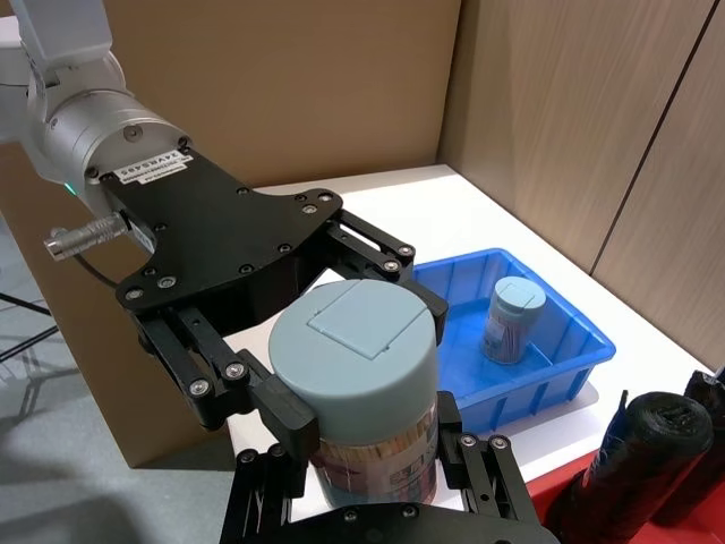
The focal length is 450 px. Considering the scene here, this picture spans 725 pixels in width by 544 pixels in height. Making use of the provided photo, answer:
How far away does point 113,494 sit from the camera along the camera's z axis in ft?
3.130

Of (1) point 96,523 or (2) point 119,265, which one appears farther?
(1) point 96,523

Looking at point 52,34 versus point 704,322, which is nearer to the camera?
point 52,34

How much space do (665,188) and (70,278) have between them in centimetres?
80.9

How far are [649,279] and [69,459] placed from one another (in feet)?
3.946

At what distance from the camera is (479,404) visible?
350 mm

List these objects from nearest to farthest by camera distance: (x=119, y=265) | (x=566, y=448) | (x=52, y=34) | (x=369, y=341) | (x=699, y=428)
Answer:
(x=369, y=341)
(x=52, y=34)
(x=699, y=428)
(x=566, y=448)
(x=119, y=265)

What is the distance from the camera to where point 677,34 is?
449 mm

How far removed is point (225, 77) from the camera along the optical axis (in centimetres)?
62.8

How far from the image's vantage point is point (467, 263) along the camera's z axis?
503 millimetres

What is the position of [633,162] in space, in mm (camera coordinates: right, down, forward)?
(321, -129, 520)

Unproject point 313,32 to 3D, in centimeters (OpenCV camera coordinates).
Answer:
(-6.8, -34.7, 64.0)

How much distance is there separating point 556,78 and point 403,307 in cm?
59.0

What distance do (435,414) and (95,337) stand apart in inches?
30.66

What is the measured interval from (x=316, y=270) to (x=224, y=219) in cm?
4.0

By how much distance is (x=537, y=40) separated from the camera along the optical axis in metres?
0.605

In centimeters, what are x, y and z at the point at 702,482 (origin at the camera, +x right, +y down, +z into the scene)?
(23.9, 14.6, 30.9)

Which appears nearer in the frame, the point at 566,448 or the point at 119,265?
the point at 566,448

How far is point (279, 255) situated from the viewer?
15.3 centimetres

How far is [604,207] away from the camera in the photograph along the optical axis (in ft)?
1.865

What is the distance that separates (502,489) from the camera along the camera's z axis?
131 mm

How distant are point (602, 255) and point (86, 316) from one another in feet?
2.573

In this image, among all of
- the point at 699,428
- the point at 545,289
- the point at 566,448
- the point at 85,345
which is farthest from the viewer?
the point at 85,345
